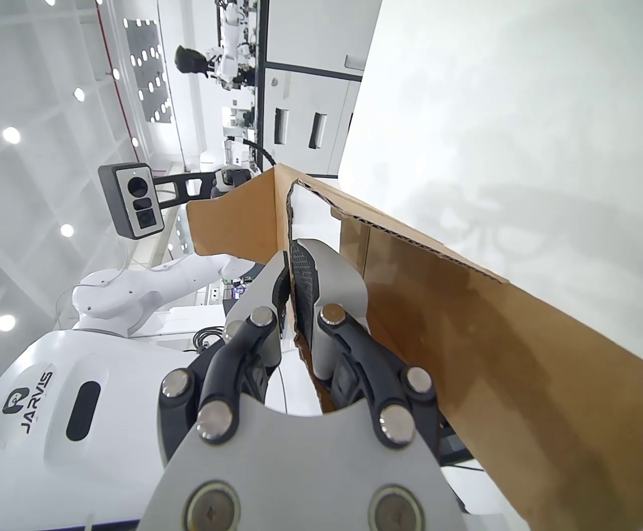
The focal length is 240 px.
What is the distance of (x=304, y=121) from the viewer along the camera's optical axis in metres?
0.769

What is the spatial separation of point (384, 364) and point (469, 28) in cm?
38.1

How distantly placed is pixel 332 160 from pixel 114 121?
649.9 cm

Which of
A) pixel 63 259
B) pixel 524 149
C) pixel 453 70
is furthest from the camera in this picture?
pixel 63 259

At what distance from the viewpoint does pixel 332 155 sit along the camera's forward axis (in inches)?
33.99

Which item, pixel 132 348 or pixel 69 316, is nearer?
pixel 132 348

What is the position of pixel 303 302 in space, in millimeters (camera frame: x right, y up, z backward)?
(-4, -19, -109)

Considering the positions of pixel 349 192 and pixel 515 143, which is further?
pixel 349 192

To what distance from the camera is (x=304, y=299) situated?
108mm

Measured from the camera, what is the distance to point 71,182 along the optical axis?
13.570ft

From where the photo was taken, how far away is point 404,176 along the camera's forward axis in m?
0.382

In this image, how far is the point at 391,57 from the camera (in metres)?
0.400

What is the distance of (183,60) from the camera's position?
1.593 metres

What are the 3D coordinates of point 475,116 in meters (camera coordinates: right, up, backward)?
(0.182, 0.160, -0.251)

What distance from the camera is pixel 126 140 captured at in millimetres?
5364

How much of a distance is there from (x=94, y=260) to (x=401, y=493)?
6325 millimetres

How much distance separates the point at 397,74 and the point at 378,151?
4.99 inches

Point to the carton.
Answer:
[451, 322]
